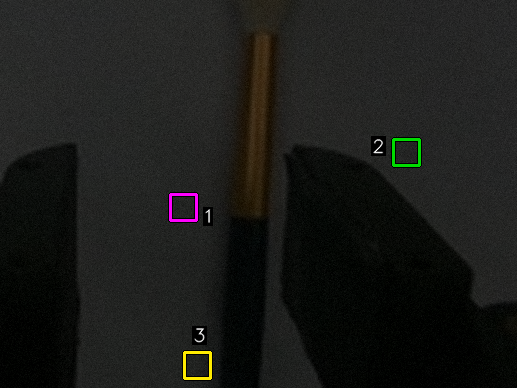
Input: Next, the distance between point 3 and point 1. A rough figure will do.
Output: about 3 centimeters
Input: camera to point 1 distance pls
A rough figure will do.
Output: about 15 centimeters
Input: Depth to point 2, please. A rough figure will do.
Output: about 16 centimeters
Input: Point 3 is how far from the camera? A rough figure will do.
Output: about 15 centimeters
